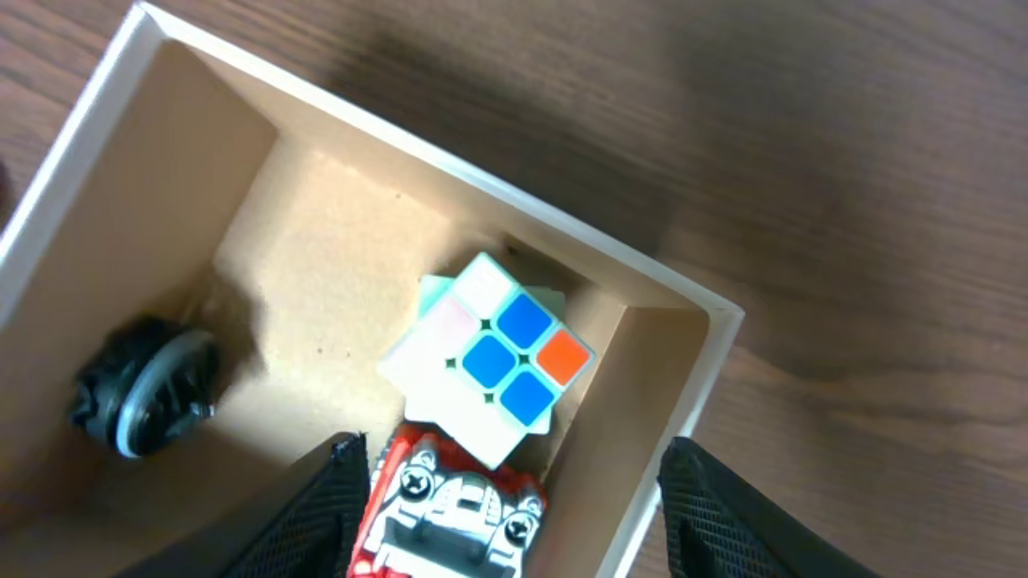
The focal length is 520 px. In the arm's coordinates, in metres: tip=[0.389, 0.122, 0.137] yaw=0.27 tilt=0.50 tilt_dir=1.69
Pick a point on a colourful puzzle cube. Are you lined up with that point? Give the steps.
Colourful puzzle cube: at (487, 360)
Where the gripper would land: (487, 403)
Error right in the picture ≈ -0.001 m
Error up in the picture ≈ 0.016 m
Picture right, in the arm's axes = (cos(yaw), sin(yaw)) = (cos(0.27), sin(0.27)) = (0.964, 0.267)
Picture up, in the arm's axes = (-sin(yaw), cos(yaw)) = (-0.267, 0.964)
Move = error right * picture right + error up * picture up = -0.001 * (0.964, 0.267) + 0.016 * (-0.267, 0.964) = (-0.005, 0.015) m
New position = tip + move = (0.389, 0.122) + (-0.005, 0.015) = (0.384, 0.137) m
Length of the move = sqrt((-0.005)^2 + 0.015^2) = 0.016 m
Lined up (within 0.02 m)? 0.016 < 0.02, so yes
